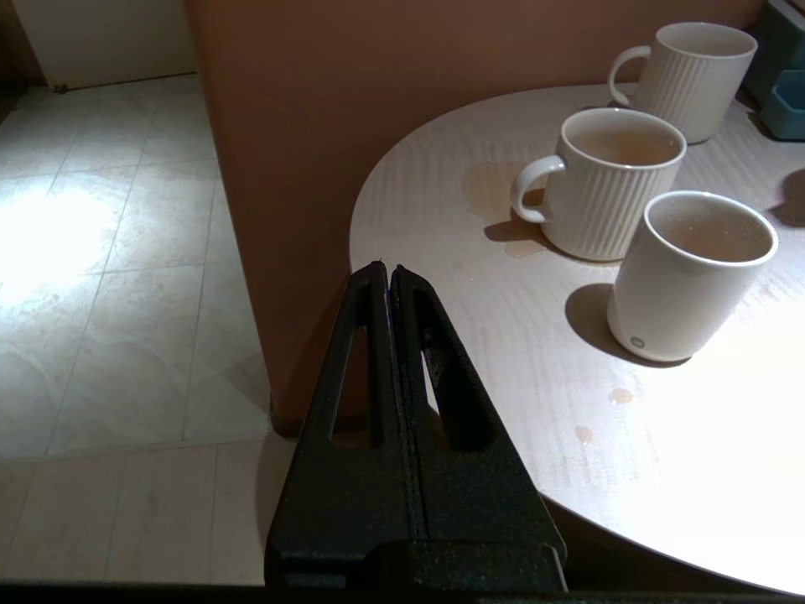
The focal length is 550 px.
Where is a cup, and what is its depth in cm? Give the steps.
Position in the image: (689, 276)
Edges: (626, 348), (732, 199)
Size in the image = sqrt((732 - 626)^2 + (348 - 199)^2) = 183 px
Real size: about 11.8 cm
Distance from the camera = focal length * real size / size in the image = 550 * 11.8 / 183 = 35.5 cm
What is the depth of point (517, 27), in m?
0.634
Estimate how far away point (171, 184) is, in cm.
182.6
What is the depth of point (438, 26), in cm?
62.6
